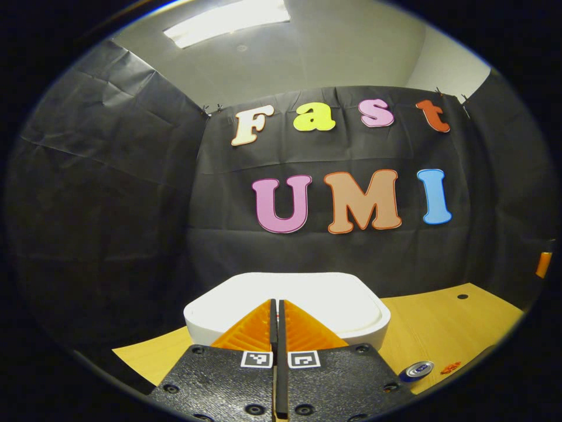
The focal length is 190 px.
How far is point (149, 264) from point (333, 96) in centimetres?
135.6

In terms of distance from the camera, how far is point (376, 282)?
69.8 centimetres

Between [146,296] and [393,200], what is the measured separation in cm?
118.5

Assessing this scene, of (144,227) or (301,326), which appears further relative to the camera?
(144,227)

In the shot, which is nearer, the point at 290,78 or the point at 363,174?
the point at 363,174

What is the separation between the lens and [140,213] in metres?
0.595

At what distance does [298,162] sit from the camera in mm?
855

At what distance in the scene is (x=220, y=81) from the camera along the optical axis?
1.517 m

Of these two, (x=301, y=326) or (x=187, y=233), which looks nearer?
(x=301, y=326)

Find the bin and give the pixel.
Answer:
[315, 305]

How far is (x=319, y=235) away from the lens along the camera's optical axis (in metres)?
0.795

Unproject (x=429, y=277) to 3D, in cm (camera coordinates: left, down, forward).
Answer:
(-70.0, 35.0, 60.4)

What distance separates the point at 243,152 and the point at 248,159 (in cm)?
6.7

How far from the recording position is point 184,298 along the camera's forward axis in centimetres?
83.5

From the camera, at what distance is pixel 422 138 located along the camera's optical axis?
0.658 m

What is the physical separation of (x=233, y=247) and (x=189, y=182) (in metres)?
0.477

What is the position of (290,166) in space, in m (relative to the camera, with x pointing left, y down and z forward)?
(-0.044, -0.244, 0.866)

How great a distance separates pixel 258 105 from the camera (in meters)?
0.966
